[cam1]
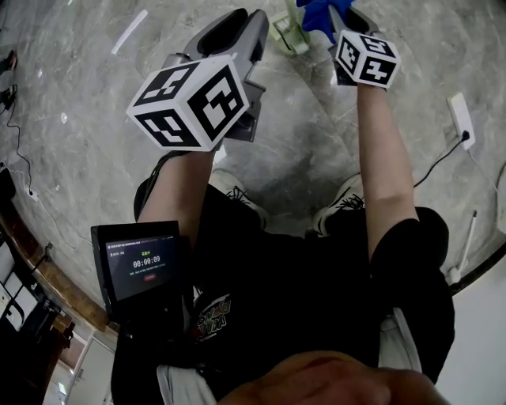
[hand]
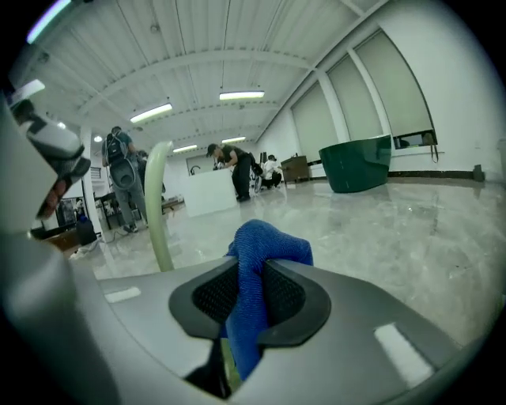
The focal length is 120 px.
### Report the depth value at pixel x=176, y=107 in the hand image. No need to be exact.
2.6 m

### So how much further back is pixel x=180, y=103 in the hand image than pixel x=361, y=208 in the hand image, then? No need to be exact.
1.8 m

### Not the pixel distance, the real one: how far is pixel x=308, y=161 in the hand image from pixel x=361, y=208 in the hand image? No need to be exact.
3.3 m

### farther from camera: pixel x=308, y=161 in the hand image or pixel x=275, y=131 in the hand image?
pixel x=275, y=131 in the hand image

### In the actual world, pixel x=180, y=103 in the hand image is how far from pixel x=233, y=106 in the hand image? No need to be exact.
1.6 m

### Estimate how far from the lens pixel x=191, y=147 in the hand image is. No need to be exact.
5.0 m

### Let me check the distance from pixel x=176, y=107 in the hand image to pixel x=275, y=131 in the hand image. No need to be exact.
3.8 m

